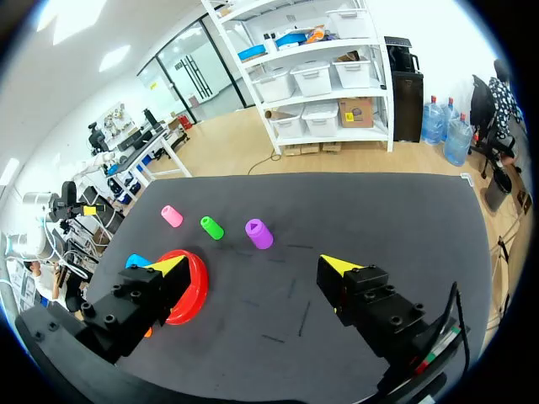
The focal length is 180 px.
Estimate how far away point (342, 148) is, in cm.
142.4
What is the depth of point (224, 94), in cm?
338.4
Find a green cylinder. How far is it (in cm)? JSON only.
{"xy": [208, 223], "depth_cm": 34.5}
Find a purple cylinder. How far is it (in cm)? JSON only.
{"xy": [257, 231], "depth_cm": 28.3}
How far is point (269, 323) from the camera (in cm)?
21.9
